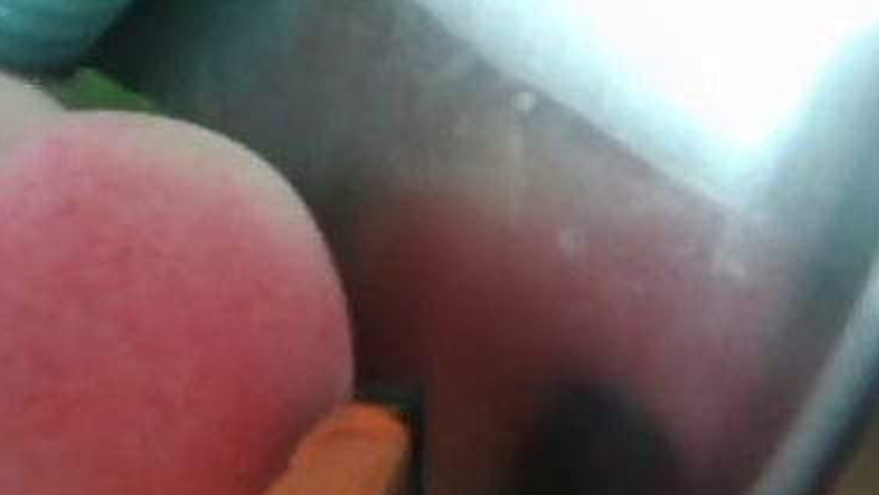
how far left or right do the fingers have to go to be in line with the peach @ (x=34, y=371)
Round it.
Left 4cm.

